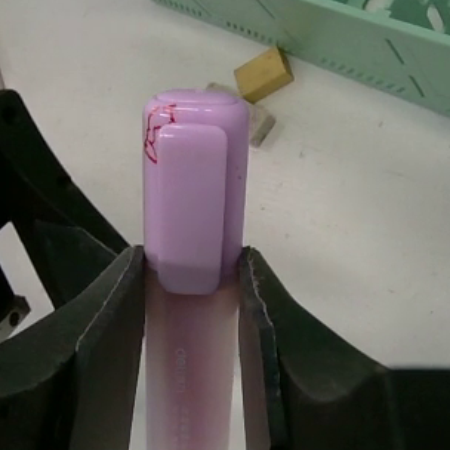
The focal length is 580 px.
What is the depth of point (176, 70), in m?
0.410
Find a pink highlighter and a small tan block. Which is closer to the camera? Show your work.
Pink highlighter: pixel (194, 129), depth: about 12.1 cm
Small tan block: pixel (264, 76), depth: about 35.2 cm
Depths: 12.1 < 35.2
Closer to the camera: pink highlighter
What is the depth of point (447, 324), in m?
0.267
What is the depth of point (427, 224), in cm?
28.5
